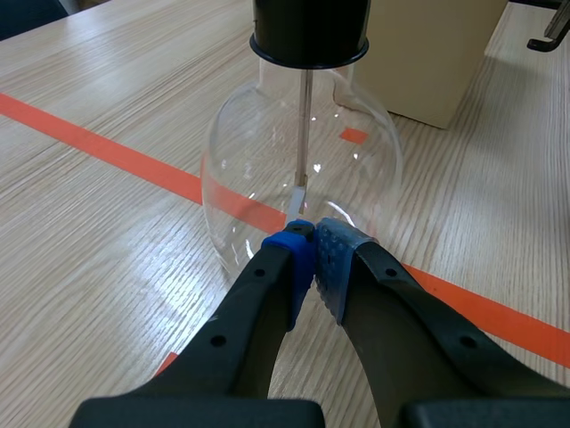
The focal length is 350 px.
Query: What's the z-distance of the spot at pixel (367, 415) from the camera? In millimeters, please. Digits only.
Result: 148
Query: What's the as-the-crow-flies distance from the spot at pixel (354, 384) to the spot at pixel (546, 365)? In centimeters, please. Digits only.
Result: 9.3
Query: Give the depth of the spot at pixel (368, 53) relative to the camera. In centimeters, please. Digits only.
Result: 27.4
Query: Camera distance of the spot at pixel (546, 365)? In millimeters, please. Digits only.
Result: 163
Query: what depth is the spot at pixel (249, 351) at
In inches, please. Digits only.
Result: 2.6
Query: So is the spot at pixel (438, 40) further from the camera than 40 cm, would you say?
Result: no
